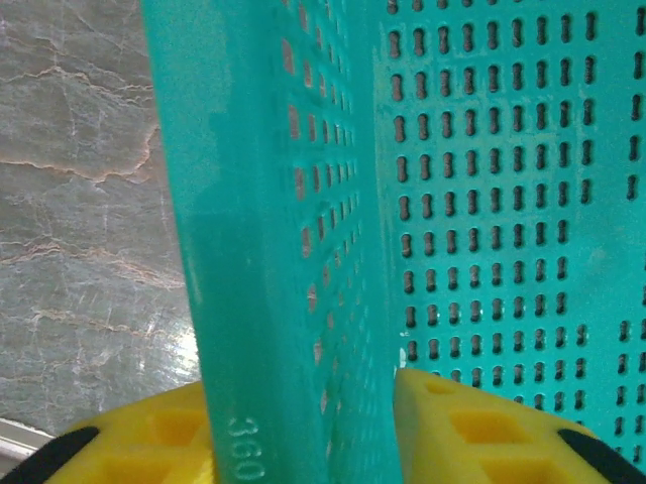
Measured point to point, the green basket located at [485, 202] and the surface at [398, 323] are 6 cm apart.
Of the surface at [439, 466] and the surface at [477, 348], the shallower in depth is the surface at [439, 466].
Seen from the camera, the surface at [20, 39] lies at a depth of 14 cm.
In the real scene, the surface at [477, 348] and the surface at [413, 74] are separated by 11 cm, point to point.
